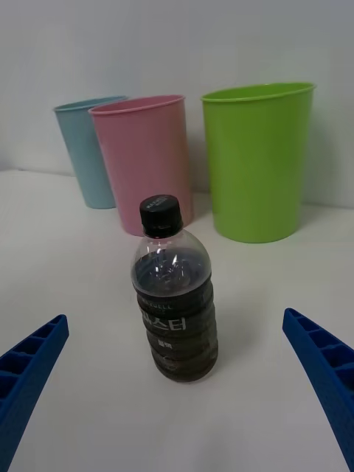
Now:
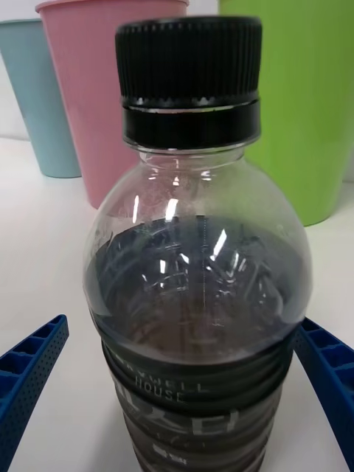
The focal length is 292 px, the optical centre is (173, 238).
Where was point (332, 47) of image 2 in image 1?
[267, 134]
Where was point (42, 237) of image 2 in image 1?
[93, 254]
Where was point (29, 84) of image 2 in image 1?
[79, 146]
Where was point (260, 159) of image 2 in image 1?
[234, 198]
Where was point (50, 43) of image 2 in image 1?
[97, 132]
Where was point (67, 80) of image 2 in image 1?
[108, 153]
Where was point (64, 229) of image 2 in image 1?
[107, 248]
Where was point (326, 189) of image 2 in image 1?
[282, 215]
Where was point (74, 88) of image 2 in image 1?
[113, 158]
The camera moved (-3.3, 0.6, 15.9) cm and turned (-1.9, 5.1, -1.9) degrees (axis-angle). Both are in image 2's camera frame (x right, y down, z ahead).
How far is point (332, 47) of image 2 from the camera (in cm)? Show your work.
Same point in image 1: (267, 134)
Lens distortion: small
Without the rotation = (267, 134) rotated by (1.9, -5.1, 1.9) degrees = (243, 128)
Parallax in x = 243 - 332 = -89 px
Pixels from centre = 243 - 173 = 70 px
Depth = (focal length * move right - pixels from centre * move ahead) / parallax = (292 * (-3.3) - 70 * 15.9) / (-89) = (-963.6 - 1113) / (-89) = -2076.6 / (-89) = 23.3 cm
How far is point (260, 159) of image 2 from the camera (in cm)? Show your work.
Same point in image 1: (234, 198)
Lens distortion: small
Without the rotation = (234, 198) rotated by (1.9, -5.1, 1.9) degrees = (209, 190)
Parallax in x = 209 - 260 = -51 px
Pixels from centre = 209 - 173 = 36 px
Depth = (focal length * move right - pixels from centre * move ahead) / parallax = (292 * (-3.3) - 36 * 15.9) / (-51) = (-963.6 - 572.4) / (-51) = -1536 / (-51) = 30.1 cm
